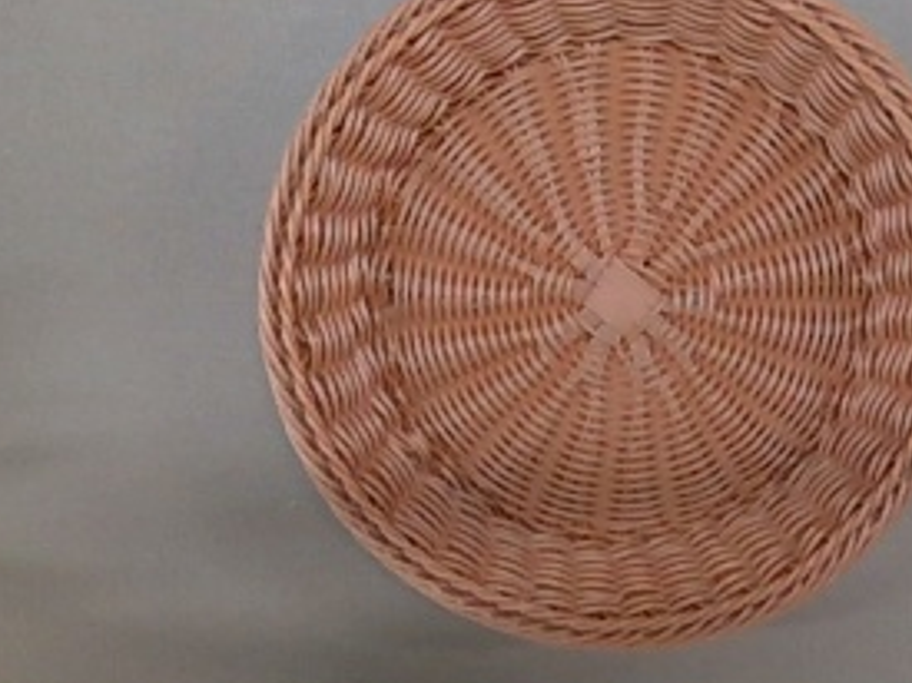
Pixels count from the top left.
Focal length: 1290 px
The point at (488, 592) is 52mm above the table.
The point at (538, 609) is 54mm above the table.
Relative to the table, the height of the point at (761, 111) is 15mm.
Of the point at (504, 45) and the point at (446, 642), the point at (446, 642) is lower.
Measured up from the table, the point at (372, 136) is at 33mm.
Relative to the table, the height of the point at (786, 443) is 18mm.
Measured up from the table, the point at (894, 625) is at 0mm.
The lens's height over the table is 581mm.
